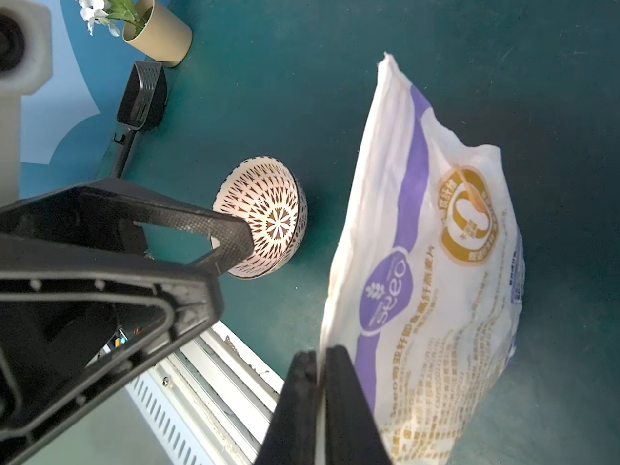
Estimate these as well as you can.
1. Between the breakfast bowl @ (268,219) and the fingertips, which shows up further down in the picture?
the fingertips
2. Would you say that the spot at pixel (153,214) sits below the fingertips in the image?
no
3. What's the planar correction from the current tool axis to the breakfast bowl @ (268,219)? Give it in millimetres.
47 mm to the left, 101 mm down
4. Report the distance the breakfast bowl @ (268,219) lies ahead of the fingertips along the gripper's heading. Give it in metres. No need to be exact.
about 0.25 m
